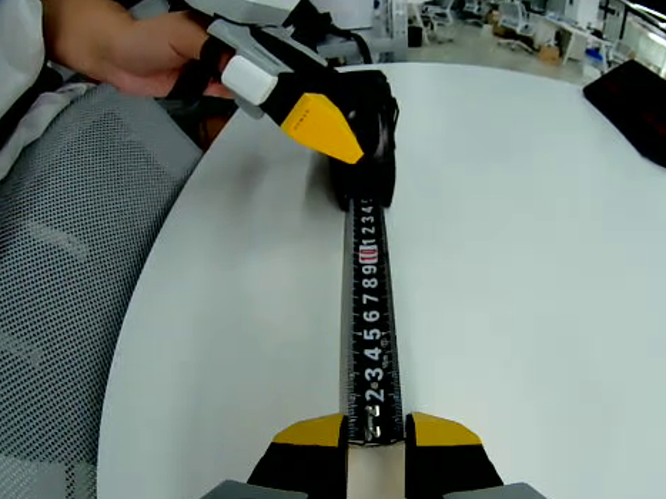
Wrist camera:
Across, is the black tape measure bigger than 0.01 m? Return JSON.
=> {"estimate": true}
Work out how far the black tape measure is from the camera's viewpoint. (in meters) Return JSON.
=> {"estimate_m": 0.121}
